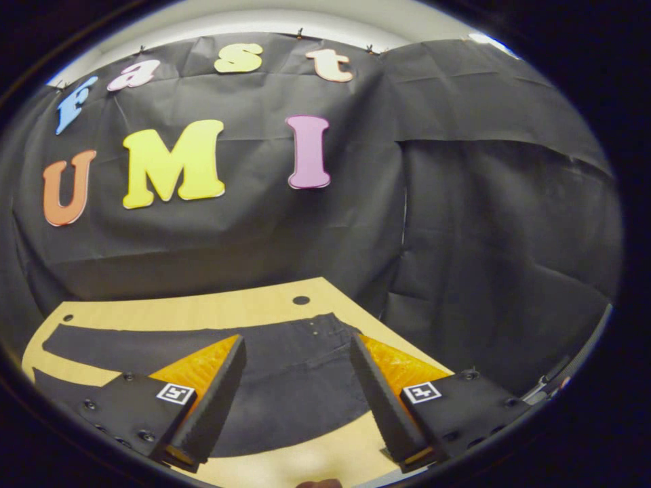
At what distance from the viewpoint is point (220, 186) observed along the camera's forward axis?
644 mm

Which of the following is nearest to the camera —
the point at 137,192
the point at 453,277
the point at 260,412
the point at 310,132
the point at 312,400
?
the point at 260,412

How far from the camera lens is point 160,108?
0.46 metres

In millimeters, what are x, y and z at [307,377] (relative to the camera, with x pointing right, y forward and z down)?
(-22, 304, 258)

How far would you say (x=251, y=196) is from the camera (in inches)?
27.50

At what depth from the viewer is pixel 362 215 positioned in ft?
3.01

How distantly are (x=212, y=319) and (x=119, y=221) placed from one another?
1.659 ft

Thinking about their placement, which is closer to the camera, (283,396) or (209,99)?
(283,396)

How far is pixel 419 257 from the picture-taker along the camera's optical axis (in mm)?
981

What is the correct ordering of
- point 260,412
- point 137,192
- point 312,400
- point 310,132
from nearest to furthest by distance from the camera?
1. point 260,412
2. point 312,400
3. point 137,192
4. point 310,132

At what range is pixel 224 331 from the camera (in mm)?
442

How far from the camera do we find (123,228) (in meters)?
0.49

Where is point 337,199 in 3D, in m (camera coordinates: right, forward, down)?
(0.051, 0.860, -0.203)

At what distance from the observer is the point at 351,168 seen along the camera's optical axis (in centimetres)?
85.5

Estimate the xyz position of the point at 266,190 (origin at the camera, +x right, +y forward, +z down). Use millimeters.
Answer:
(-201, 720, -214)

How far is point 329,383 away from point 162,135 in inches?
35.93

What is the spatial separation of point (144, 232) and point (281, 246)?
51.0 cm

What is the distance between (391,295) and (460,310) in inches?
15.14

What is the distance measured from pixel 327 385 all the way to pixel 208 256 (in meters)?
0.60

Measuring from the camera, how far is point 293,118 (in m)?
0.69

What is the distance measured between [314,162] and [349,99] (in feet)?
1.37

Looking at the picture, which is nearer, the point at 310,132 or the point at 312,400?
the point at 312,400

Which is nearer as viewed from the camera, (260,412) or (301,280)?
(260,412)
